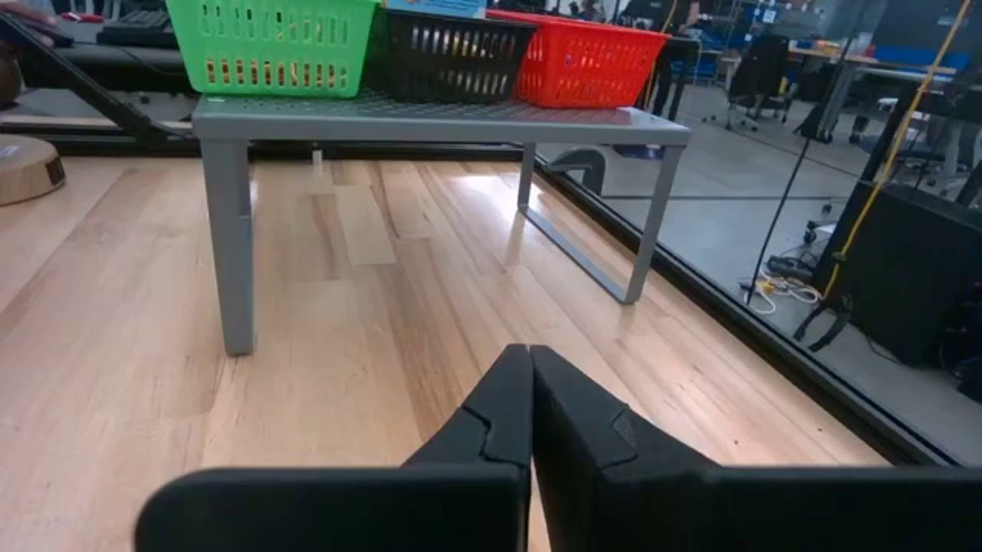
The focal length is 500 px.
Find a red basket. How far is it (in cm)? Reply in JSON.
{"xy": [588, 63], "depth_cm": 38.0}
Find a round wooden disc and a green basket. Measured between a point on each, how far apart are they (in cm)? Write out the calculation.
Round wooden disc: pixel (32, 174), depth ≈ 48.0 cm
Green basket: pixel (264, 46), depth ≈ 27.4 cm
Offset across the image ≈ 32.2 cm
Depth offset = 48.0 - 27.4 = 20.6 cm
Distance = √(offset across the image² + depth offset²) = √(32.2² + 20.6²) = 38.2 cm
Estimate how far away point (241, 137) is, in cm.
25.3
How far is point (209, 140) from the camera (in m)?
0.251
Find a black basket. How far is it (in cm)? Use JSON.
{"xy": [445, 59], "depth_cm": 33.5}
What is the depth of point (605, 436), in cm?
6.6
